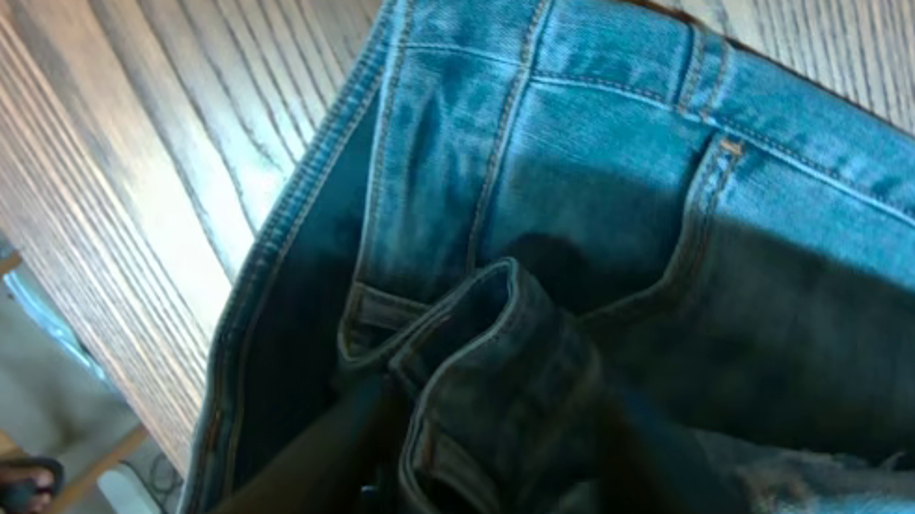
From the tips of the fingers, how far forward along the approach axis is the jeans at [593, 216]? [cm]
Answer:
9.3 centimetres or so.
Sideways adjustment for the jeans at [593, 216]? [cm]
Answer:
Around 2.9 centimetres to the right.
